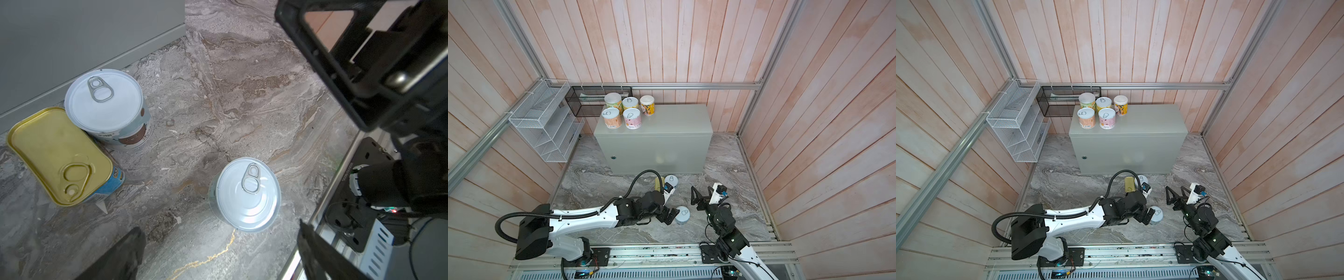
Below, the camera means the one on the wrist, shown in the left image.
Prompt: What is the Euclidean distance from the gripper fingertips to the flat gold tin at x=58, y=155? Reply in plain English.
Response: Distance from the fingertips to the flat gold tin at x=58, y=155: 18.0 centimeters.

